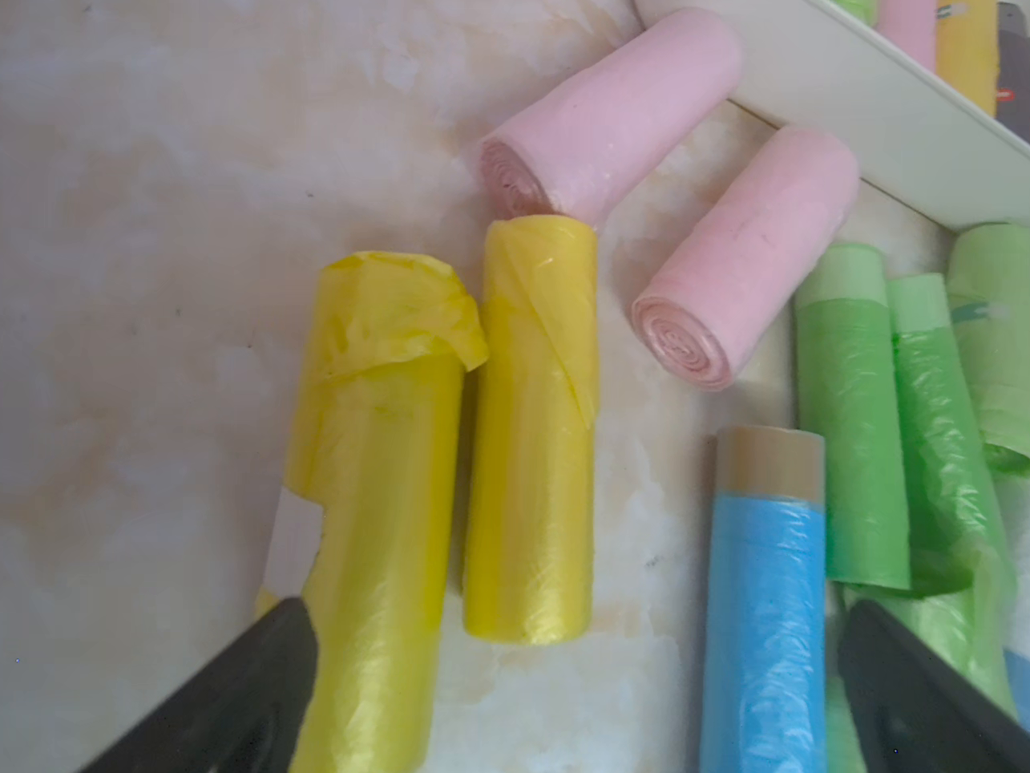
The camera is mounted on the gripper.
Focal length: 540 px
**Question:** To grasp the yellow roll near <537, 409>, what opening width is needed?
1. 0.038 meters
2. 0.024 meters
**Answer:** 1.

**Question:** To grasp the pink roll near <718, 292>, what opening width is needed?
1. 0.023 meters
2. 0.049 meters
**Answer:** 2.

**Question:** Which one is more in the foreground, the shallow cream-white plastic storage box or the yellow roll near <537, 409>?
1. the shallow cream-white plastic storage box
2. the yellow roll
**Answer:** 2.

